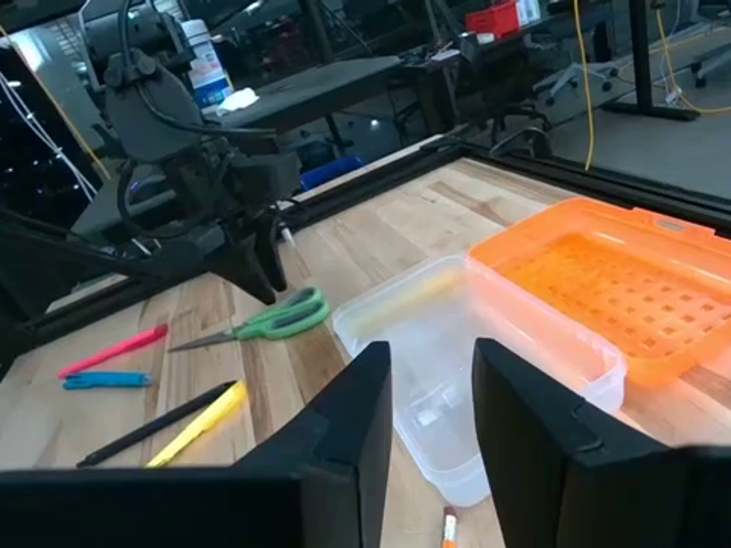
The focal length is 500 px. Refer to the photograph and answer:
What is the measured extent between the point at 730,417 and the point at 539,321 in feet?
0.406

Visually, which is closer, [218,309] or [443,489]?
[443,489]

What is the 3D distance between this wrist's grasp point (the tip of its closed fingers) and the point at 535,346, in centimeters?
27.2

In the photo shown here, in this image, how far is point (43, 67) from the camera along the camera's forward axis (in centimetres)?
316.4

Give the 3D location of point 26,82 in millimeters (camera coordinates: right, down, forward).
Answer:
(-2136, -1207, 3149)

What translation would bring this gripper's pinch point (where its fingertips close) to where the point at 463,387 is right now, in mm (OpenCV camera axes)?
(57, 63, 242)

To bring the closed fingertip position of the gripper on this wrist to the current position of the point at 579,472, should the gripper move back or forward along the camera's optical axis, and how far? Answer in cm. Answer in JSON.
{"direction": "back", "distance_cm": 5.2}

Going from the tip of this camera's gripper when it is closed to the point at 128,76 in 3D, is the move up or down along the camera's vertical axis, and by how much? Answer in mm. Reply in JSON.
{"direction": "up", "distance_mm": 156}

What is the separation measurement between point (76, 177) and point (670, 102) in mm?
3949

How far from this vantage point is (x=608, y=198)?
0.507m

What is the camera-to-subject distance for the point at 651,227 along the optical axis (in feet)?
1.324

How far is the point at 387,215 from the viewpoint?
685 mm

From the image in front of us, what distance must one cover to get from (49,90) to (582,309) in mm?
3781

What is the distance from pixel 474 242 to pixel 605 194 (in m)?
0.147

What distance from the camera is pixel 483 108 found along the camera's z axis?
3.616 metres

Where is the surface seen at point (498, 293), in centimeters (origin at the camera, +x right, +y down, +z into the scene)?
(10.8, 1.5, 39.4)

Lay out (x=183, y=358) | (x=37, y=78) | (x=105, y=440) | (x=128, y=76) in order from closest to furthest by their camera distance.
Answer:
(x=128, y=76) < (x=105, y=440) < (x=183, y=358) < (x=37, y=78)

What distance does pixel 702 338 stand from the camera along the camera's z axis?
29.0 cm

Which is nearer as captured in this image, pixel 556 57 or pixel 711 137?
pixel 711 137

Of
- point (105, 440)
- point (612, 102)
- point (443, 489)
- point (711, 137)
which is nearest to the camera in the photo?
point (443, 489)

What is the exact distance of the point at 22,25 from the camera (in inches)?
119.87

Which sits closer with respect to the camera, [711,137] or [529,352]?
[529,352]

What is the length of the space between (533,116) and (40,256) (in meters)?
3.675

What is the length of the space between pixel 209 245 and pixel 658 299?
34.5 cm

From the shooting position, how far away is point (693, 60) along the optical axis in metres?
3.361

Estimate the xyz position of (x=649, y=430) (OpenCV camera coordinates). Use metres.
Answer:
(0.160, 0.088, 0.271)

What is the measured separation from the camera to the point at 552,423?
6.5cm
